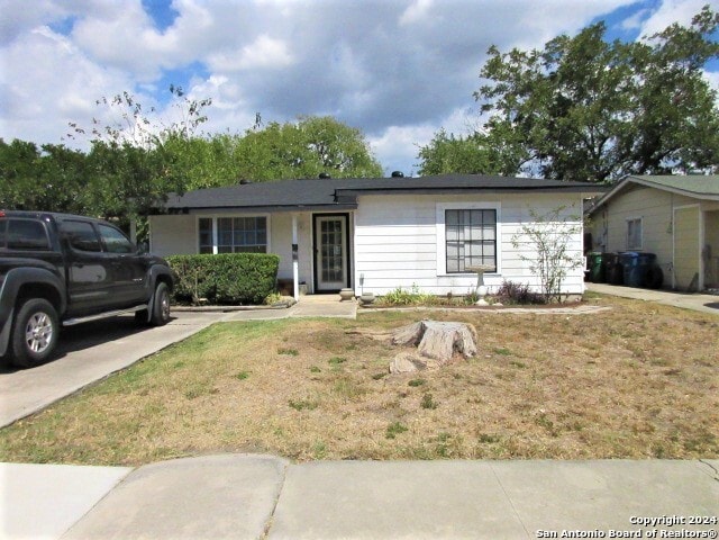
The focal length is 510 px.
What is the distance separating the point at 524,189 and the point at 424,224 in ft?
8.69

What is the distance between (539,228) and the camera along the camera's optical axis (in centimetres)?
1338

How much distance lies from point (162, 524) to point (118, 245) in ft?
22.3

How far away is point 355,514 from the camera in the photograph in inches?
128

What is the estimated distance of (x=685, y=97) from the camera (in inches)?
1144

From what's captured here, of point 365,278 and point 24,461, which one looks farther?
point 365,278

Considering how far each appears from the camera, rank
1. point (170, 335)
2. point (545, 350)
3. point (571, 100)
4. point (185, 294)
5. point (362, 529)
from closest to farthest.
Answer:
1. point (362, 529)
2. point (545, 350)
3. point (170, 335)
4. point (185, 294)
5. point (571, 100)

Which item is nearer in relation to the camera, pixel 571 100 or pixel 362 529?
pixel 362 529

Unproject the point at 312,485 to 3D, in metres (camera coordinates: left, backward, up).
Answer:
(0.33, -3.63, -1.52)

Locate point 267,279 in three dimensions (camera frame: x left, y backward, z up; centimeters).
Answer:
(219, -1232, -23)

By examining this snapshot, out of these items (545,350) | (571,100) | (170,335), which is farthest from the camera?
(571,100)

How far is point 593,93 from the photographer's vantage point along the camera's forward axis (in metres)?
31.0

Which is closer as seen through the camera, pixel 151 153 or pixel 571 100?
pixel 151 153

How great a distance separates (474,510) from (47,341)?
6169mm

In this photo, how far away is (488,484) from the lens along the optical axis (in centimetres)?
362

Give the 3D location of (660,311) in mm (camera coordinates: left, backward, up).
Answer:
(-6681, -11438, -912)

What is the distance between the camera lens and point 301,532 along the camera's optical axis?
10.1ft

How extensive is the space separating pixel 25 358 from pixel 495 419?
580cm

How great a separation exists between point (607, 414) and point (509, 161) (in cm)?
2882

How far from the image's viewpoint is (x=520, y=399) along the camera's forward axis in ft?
17.3

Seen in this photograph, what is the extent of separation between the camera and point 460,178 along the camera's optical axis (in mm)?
15023

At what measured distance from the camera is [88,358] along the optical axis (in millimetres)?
7328

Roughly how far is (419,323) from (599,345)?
2748mm
